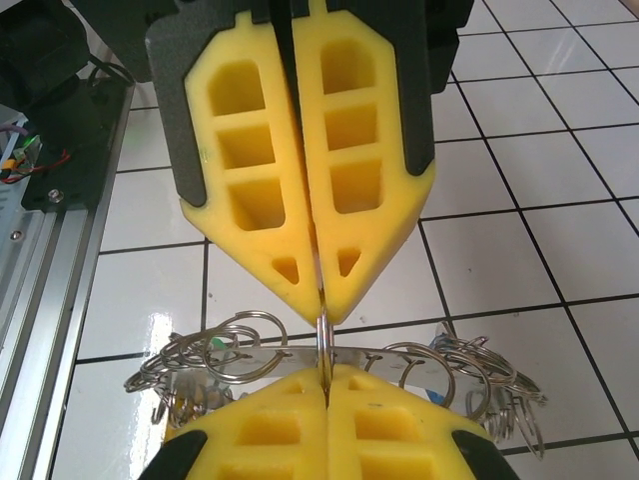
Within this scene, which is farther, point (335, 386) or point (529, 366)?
point (529, 366)

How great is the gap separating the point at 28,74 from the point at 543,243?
0.47 metres

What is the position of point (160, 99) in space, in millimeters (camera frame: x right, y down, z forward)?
(-33, -30, 81)

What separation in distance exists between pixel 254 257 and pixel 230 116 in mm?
29

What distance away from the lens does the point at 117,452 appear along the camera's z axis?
0.27 meters

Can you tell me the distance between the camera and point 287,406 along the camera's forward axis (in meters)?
0.07

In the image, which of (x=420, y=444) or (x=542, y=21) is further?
(x=542, y=21)

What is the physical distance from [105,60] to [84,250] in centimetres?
28.7

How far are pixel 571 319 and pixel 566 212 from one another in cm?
11.3

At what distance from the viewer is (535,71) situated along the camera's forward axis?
0.50 metres

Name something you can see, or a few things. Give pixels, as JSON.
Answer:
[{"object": "keyring", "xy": [324, 345]}]

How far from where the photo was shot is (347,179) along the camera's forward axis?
8.4 cm

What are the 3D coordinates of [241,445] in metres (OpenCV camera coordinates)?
(-0.012, 0.031, 0.061)

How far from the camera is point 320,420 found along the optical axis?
67 mm

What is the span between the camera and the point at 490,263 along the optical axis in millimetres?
349

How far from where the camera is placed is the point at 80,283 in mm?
342

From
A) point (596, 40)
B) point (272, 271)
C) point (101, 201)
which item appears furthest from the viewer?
point (596, 40)

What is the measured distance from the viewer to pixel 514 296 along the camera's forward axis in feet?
1.09
